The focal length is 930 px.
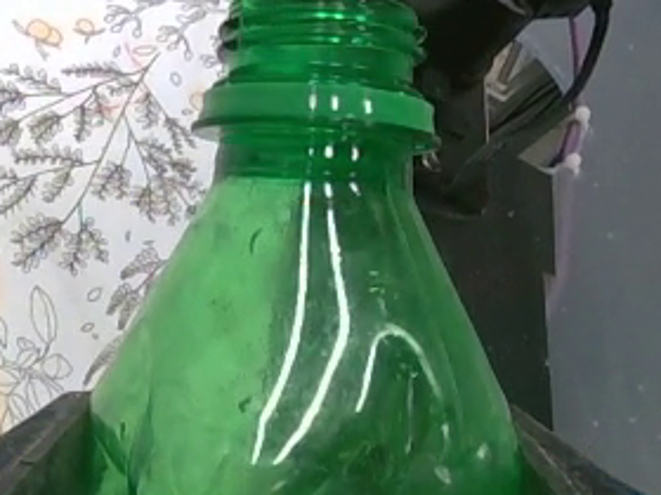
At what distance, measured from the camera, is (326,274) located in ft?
0.346

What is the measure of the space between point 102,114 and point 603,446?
0.859 feet

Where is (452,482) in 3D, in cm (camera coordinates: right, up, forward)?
(1.4, -2.6, 10.2)

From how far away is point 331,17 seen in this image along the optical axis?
0.359ft

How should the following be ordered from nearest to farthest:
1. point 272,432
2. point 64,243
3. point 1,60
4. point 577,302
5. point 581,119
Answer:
point 272,432 → point 64,243 → point 1,60 → point 577,302 → point 581,119

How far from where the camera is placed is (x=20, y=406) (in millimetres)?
287

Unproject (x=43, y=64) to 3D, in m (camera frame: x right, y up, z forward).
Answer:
(-0.110, 0.070, 0.357)

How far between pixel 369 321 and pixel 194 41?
1.058ft

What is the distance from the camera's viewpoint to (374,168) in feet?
0.368

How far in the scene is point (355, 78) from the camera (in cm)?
11.1

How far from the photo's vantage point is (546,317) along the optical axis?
1.446ft

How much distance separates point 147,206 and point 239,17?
245mm

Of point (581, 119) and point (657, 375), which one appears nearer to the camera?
point (657, 375)

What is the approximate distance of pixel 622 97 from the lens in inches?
22.56

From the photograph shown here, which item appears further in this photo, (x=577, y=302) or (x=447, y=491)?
(x=577, y=302)

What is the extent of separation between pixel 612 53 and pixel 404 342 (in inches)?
20.99

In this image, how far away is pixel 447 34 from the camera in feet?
1.471

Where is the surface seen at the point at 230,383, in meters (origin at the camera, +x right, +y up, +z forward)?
(-0.011, -0.015, 0.101)

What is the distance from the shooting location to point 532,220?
470 mm

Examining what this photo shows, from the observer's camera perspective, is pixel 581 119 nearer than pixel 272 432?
No

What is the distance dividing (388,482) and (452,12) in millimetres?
370

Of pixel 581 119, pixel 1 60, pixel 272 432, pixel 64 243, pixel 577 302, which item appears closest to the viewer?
pixel 272 432

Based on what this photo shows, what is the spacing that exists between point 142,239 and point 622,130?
32.8cm
